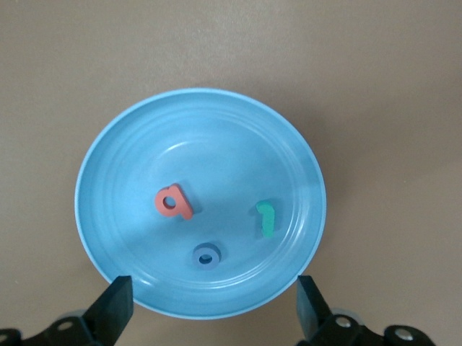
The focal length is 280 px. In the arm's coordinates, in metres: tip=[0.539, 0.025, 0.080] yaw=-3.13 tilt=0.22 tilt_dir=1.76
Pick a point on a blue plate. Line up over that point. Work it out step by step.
Blue plate: pixel (233, 155)
Going straight down, the gripper lands at: (217, 219)
Offset right in the picture ≈ 0.016 m
Offset up in the picture ≈ 0.056 m
Picture right, in the arm's axes = (cos(yaw), sin(yaw)) = (cos(-3.13), sin(-3.13)) = (-1.000, -0.012)
Picture up, in the arm's axes = (-sin(yaw), cos(yaw)) = (0.012, -1.000)
Move = offset right × picture right + offset up × picture up = 0.016 × (-1.000, -0.012) + 0.056 × (0.012, -1.000) = (-0.015, -0.056) m
New position = tip + move = (0.539, 0.025) + (-0.015, -0.056) = (0.524, -0.031) m
Length of the move = √((-0.015)² + (-0.056)²) = 0.058 m
Lined up before the move (within 0.02 m)? 0.058 ≥ 0.02, so no
